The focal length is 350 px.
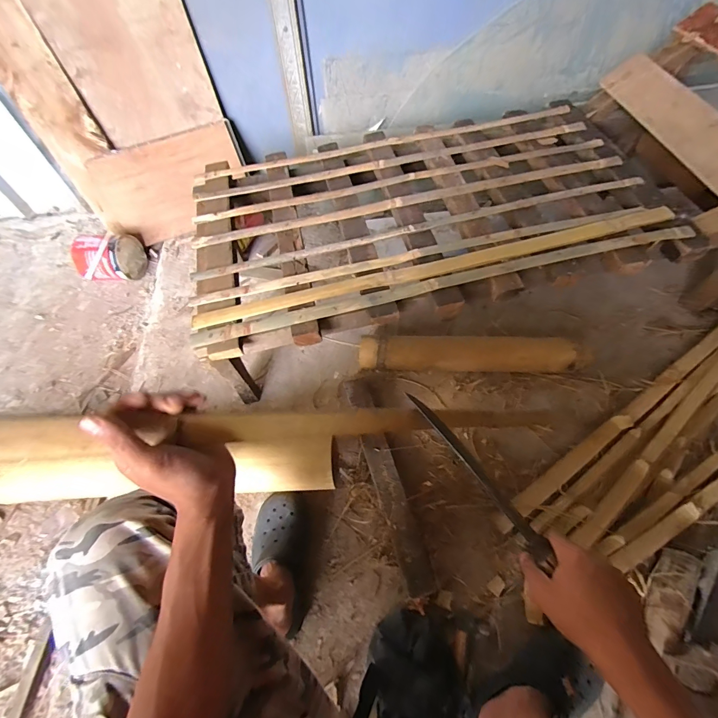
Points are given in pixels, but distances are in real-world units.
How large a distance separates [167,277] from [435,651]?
1276mm

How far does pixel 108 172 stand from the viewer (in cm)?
114.9

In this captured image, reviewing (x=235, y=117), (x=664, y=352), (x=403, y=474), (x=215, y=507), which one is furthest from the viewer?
(x=235, y=117)

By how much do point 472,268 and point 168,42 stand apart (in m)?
1.105

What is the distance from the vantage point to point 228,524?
0.339 m

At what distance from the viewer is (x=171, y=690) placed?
0.295m

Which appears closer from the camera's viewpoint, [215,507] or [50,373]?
[215,507]

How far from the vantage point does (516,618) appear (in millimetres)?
708

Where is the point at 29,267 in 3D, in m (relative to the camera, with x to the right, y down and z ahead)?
(-1.297, -0.361, 1.395)

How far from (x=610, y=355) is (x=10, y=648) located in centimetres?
163.9

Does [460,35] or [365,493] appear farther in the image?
[460,35]

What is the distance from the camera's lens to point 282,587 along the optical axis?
0.654m

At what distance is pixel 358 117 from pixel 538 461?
1225 mm

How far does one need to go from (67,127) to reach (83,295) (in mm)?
528

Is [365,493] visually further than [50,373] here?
No

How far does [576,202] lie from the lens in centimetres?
81.7

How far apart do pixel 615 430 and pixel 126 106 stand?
166.1 centimetres

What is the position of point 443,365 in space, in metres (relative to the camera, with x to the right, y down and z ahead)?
(0.222, 0.016, 0.933)

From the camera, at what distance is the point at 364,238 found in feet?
2.699

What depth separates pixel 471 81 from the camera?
45.49 inches

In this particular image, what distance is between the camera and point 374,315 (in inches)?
28.33

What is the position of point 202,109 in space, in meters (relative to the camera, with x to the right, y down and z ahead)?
(-0.513, -0.816, 1.159)

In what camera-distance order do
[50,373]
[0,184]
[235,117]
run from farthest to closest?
[0,184] > [235,117] > [50,373]
